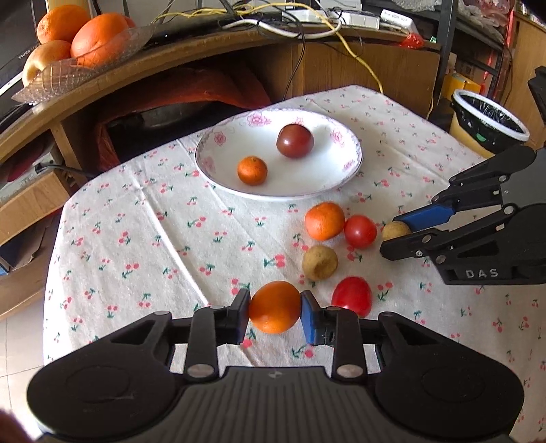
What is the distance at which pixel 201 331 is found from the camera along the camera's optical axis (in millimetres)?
81

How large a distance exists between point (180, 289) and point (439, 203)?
0.21 meters

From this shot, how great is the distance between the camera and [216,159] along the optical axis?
0.27 meters

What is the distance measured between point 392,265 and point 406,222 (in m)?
0.04

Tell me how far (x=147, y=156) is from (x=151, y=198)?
8.6cm

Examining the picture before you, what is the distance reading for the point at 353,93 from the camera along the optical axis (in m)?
0.39

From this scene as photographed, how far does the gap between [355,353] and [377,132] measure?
34.1 cm

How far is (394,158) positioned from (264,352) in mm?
271

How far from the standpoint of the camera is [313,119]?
0.985ft

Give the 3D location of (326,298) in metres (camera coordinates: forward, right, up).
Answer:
(0.180, 0.038, -0.046)

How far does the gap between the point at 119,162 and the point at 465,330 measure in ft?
1.55

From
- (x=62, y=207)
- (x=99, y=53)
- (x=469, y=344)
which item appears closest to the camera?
(x=469, y=344)

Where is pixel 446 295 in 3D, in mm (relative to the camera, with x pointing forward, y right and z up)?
(173, 144, -50)

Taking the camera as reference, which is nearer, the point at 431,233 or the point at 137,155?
the point at 431,233

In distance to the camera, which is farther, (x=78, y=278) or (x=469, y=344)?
(x=78, y=278)

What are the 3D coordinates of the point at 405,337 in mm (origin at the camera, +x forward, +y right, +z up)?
(79, 48, -37)

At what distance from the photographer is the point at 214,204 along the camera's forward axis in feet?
0.80

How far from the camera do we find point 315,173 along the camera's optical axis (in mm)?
263

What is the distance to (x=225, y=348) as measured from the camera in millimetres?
156

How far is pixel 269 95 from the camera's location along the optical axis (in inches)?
20.16

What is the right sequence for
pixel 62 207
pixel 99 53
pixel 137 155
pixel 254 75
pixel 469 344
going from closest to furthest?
pixel 469 344
pixel 99 53
pixel 62 207
pixel 137 155
pixel 254 75

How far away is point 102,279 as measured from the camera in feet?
0.61

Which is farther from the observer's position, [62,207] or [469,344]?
[62,207]
